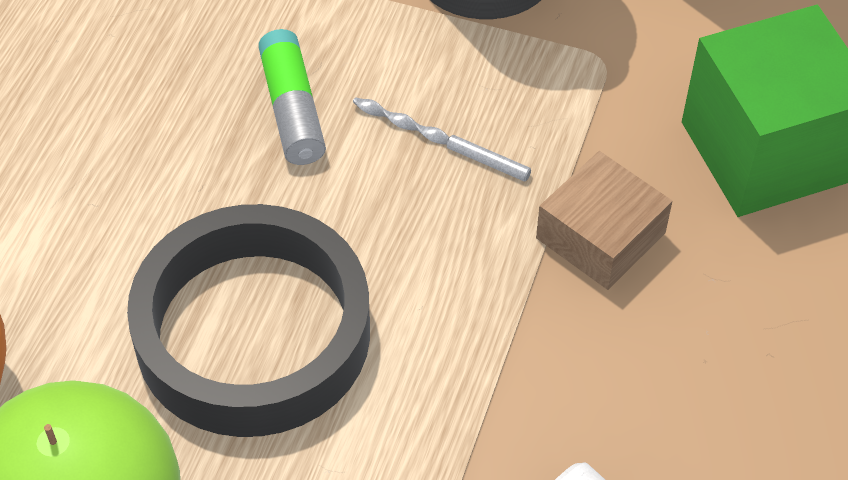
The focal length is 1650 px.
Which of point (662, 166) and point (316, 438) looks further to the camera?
point (662, 166)

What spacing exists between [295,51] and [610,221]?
0.166m

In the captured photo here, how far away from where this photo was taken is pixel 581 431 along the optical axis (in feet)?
2.130

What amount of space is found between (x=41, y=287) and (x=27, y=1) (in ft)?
0.536

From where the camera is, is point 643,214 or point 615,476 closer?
point 615,476

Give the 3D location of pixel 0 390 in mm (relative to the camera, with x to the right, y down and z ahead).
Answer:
(-169, 60, 657)

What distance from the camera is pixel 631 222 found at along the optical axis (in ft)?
2.221

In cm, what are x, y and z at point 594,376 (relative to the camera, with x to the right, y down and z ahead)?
(6.9, 5.5, 66.4)

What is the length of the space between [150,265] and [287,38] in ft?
0.449

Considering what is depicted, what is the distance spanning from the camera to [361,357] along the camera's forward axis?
2.154 feet

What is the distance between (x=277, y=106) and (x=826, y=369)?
0.259m

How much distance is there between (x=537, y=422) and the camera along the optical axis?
25.65 inches

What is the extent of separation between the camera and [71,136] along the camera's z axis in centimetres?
73.1

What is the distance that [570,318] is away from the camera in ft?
2.229

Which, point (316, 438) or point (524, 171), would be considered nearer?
point (316, 438)

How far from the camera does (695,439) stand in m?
0.647

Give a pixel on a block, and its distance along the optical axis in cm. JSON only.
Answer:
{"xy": [603, 219], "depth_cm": 67.8}

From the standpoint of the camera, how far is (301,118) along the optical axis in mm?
714
